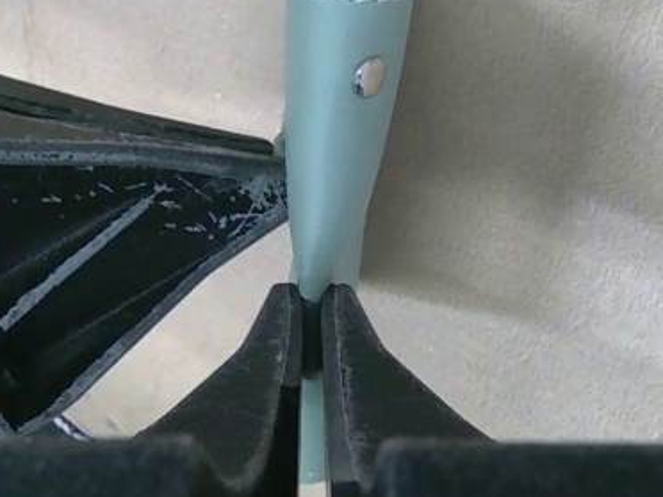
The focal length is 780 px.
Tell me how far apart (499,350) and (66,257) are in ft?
0.359

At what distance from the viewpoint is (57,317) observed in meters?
0.153

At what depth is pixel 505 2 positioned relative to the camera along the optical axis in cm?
16.8

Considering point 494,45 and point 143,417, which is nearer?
point 494,45

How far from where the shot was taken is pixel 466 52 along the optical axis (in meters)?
0.178

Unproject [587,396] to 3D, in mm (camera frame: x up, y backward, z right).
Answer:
(-35, -188, 61)

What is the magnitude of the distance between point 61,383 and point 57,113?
5.4 centimetres

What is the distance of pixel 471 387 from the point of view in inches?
8.21

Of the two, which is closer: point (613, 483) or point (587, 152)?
point (613, 483)

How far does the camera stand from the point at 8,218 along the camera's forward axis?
0.140 m

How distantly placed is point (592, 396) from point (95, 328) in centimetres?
11.6

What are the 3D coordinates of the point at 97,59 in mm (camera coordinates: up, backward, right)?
(65, -263, -81)

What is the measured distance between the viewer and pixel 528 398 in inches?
7.82

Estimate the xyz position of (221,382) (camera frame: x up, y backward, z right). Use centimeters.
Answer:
(-1.6, -9.6, -1.4)

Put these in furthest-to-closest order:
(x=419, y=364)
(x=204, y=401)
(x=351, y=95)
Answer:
(x=419, y=364), (x=351, y=95), (x=204, y=401)

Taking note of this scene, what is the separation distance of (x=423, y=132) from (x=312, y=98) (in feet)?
0.240

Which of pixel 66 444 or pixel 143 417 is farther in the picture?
pixel 143 417

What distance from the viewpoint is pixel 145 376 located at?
12.21 inches

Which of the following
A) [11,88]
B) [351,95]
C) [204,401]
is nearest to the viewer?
[204,401]

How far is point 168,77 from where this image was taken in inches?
9.58

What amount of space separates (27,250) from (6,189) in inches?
0.52

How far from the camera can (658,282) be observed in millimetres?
168
